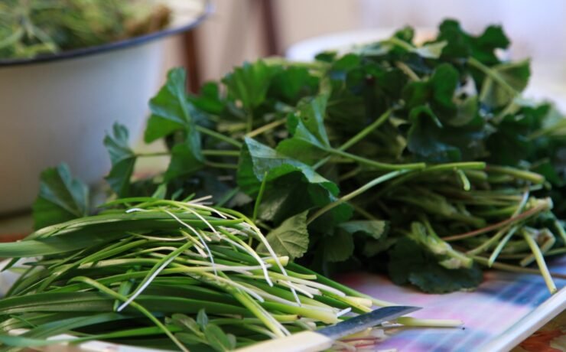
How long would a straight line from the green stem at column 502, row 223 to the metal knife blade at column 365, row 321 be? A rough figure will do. 178 mm
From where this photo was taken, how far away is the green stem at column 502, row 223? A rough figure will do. 783 mm
